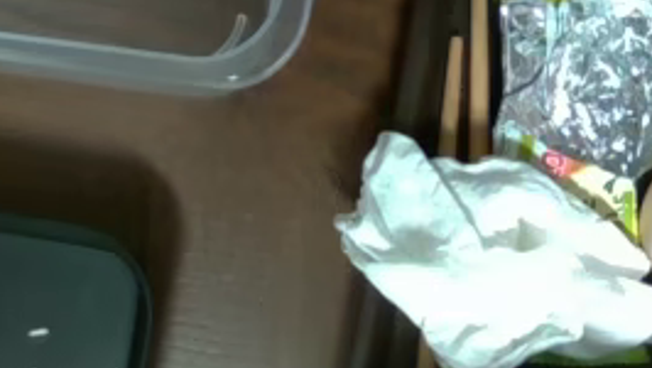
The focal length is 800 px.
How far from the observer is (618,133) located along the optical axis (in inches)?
10.47

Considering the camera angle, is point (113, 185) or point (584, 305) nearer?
point (584, 305)

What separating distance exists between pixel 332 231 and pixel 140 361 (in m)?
0.080

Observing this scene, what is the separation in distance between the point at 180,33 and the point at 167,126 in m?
0.032

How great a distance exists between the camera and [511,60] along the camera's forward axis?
266 mm

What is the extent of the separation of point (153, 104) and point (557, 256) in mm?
143

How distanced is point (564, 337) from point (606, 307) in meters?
0.016

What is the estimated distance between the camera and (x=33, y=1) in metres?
0.272

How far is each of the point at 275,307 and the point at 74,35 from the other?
0.116 meters

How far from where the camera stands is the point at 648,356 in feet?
0.889

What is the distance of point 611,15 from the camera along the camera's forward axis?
0.263m

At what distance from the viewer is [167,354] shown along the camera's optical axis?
274 millimetres

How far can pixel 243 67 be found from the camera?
0.278 metres

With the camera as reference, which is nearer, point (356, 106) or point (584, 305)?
point (584, 305)

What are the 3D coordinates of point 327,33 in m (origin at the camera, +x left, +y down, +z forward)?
(0.000, -0.051, 0.281)

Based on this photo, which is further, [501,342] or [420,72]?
[420,72]

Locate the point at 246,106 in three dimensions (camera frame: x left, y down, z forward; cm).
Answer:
(2.8, -2.6, 27.8)

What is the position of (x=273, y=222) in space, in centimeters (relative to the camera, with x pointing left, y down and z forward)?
(1.9, 1.4, 27.8)

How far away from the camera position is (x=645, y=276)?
264 millimetres

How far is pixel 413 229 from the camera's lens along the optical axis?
25.0 centimetres

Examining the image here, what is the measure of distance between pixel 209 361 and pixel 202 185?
0.062 metres
